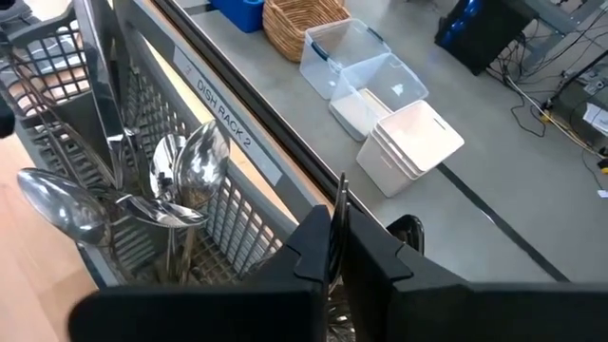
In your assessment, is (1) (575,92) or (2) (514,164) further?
(1) (575,92)

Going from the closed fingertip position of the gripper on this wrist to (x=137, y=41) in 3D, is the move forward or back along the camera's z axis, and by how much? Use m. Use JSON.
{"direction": "forward", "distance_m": 0.119}

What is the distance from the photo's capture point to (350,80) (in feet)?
5.457

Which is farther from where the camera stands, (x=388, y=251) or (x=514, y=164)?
(x=514, y=164)

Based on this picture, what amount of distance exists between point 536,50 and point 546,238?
5.047ft

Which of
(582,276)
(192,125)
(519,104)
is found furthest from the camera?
(519,104)

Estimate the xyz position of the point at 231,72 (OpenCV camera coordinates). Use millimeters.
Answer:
(-106, -143, 460)

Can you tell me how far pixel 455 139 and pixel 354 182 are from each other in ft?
1.716

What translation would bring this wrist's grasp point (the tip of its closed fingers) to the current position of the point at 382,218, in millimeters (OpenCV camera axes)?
(372, 222, 1373)

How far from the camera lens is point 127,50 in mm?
241

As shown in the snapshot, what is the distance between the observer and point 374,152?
1473 mm

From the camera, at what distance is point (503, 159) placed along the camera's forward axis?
2.009 meters

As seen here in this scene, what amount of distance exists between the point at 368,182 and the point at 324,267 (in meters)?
1.543

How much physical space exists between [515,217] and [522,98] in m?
1.273

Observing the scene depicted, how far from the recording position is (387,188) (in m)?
1.521

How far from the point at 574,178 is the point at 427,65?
51.04 inches

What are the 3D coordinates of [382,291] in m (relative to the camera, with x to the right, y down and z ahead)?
(0.017, 0.026, 0.064)

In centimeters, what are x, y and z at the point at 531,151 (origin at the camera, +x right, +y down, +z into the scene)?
(161.1, -12.1, 215.4)

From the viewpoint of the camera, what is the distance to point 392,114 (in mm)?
1426

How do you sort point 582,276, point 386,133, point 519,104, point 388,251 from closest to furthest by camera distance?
point 388,251 < point 386,133 < point 582,276 < point 519,104

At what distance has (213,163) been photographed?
0.689 ft

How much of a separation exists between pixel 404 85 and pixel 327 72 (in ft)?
1.512

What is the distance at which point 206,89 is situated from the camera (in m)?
0.182

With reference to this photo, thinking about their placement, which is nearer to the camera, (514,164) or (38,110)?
(38,110)

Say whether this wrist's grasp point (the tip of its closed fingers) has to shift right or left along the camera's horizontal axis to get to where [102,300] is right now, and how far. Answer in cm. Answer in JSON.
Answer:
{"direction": "left", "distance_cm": 3.2}

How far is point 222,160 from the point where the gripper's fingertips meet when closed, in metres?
0.122

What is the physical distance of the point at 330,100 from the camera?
5.848ft
